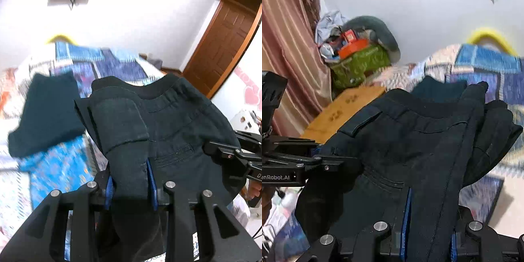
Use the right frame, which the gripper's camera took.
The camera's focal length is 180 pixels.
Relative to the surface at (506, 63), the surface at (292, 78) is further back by 0.94 m.
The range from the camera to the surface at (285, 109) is 1.43 m.
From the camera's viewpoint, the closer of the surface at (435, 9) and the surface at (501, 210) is the surface at (501, 210).
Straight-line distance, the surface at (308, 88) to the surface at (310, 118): 0.30 m.
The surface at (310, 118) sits 1.63 m from the camera.
